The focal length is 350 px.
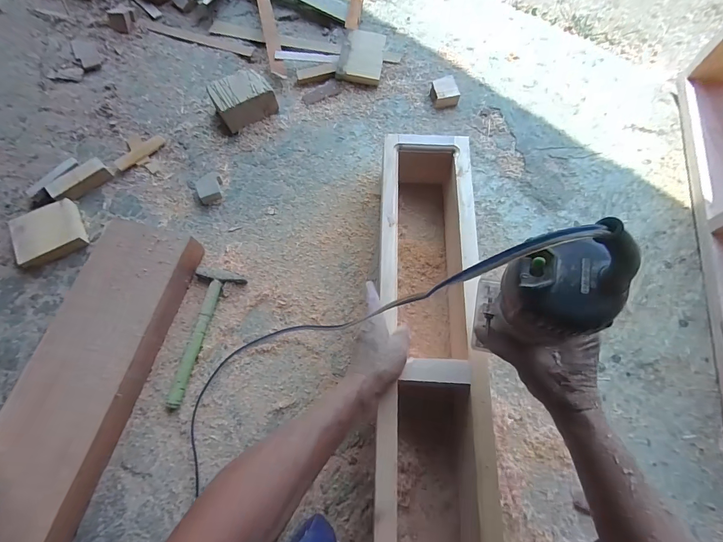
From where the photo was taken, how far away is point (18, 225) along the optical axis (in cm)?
67.0

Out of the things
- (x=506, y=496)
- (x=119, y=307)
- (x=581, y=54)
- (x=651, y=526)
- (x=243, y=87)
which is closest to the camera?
(x=651, y=526)

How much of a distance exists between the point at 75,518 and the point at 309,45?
1049 millimetres

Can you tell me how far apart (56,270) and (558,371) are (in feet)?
2.75

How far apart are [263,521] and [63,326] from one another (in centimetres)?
48.3

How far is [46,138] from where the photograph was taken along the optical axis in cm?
78.6

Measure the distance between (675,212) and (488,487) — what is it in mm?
646

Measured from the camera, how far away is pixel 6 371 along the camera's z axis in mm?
588

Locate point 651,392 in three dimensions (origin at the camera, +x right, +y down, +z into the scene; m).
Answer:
(0.465, 0.195, 0.563)

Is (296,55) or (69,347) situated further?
(296,55)

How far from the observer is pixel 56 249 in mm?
662

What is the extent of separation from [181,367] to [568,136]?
0.88 meters

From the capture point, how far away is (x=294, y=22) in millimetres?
913

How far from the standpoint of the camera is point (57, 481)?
1.552ft

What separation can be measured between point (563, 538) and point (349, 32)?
102.6cm

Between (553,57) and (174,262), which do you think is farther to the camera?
(553,57)

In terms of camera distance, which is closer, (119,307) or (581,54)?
(119,307)

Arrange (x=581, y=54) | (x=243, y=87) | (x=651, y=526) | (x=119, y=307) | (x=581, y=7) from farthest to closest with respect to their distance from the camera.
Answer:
(x=581, y=7)
(x=581, y=54)
(x=243, y=87)
(x=119, y=307)
(x=651, y=526)

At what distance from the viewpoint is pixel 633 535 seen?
0.27 metres

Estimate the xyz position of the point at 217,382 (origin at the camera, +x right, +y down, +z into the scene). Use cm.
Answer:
(-23.8, 18.5, 58.0)

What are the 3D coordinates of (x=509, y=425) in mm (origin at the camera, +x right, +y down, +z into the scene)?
(226, 237, 538)

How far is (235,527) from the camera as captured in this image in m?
0.28

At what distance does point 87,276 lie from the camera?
58.8 centimetres
